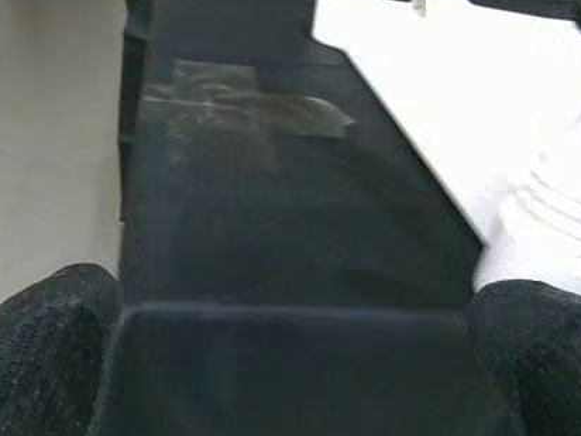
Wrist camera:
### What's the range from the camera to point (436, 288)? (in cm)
26.2 cm

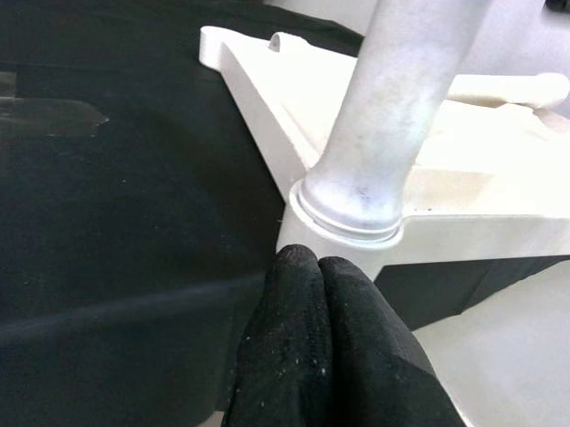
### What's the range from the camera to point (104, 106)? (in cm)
30.2 cm

